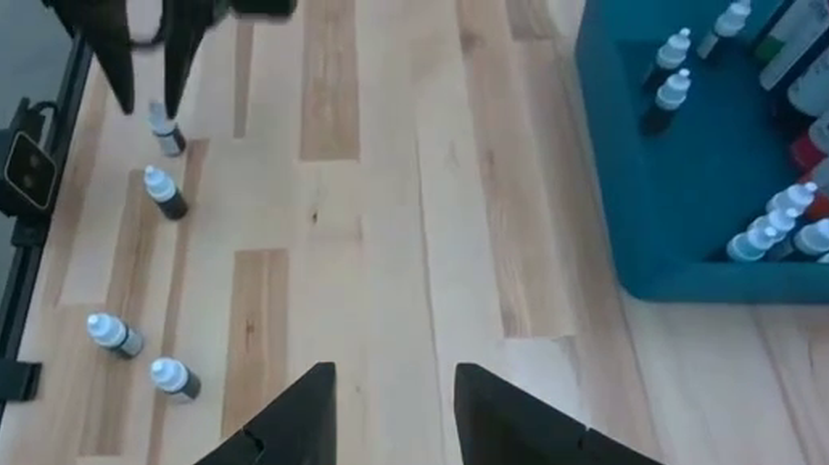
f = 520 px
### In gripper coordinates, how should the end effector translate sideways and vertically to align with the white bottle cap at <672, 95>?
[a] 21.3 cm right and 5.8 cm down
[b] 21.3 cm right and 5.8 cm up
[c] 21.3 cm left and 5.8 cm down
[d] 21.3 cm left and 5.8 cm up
b

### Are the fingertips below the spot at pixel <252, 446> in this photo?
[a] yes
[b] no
b

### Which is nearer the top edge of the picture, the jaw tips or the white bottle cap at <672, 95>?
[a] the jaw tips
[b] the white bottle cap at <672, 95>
b

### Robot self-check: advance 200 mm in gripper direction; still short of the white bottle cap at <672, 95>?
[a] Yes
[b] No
a

